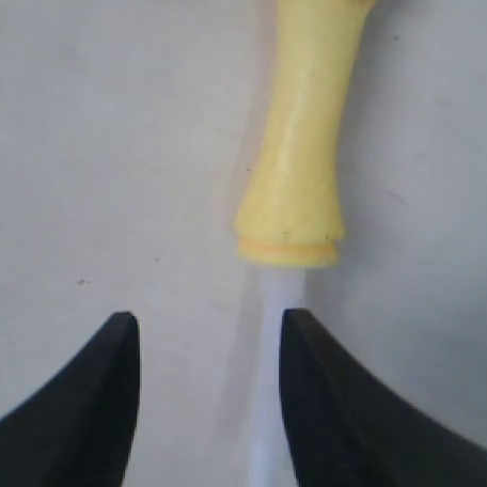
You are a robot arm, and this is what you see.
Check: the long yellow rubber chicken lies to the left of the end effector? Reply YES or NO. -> NO
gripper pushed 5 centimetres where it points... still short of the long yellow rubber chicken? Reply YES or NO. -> YES
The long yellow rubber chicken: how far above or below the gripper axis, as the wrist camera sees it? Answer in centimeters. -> 0.3 centimetres up
